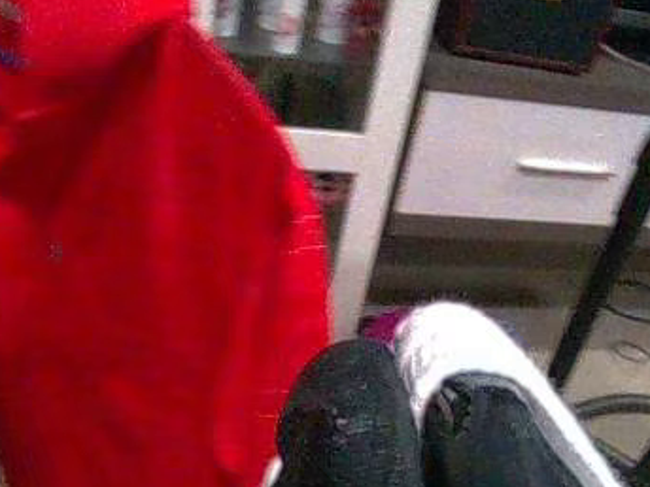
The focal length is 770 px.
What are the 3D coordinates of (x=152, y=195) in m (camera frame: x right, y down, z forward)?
(-0.095, -0.026, 0.431)

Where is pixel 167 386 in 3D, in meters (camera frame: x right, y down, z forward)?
(-0.099, 0.090, 0.481)

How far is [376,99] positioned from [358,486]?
108.4 centimetres

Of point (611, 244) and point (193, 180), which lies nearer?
point (193, 180)

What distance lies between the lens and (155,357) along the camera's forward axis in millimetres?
478

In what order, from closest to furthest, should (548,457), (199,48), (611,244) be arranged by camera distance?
(548,457) < (199,48) < (611,244)

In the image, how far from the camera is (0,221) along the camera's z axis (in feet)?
1.634

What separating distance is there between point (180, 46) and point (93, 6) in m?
0.045

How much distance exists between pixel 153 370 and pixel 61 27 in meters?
0.210

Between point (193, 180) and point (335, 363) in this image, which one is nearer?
point (335, 363)

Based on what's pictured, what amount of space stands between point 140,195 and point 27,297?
138mm

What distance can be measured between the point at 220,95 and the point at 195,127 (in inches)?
0.95

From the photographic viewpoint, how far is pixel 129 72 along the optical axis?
40.3 centimetres

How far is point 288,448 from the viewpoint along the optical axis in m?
0.073

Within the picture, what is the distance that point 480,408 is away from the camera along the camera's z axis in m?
0.075

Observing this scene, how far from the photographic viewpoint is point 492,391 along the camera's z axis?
0.078 metres

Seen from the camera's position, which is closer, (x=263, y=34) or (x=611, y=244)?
(x=611, y=244)

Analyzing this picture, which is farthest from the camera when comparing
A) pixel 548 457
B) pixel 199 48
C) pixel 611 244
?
pixel 611 244

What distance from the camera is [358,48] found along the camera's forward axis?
1.104m

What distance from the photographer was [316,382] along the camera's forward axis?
8.0 cm

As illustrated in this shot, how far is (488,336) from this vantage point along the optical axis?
92 millimetres

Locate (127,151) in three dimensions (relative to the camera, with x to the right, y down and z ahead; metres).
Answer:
(-0.108, -0.050, 0.431)
